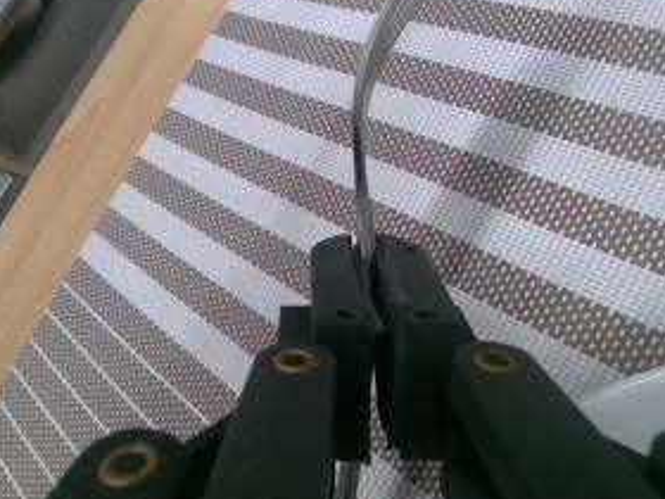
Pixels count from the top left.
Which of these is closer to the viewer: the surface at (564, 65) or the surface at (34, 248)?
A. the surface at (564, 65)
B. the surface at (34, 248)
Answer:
A
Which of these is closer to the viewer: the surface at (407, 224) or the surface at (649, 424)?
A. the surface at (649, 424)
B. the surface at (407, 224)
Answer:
A
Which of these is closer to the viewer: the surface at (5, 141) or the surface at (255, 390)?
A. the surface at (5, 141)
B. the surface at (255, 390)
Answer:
B
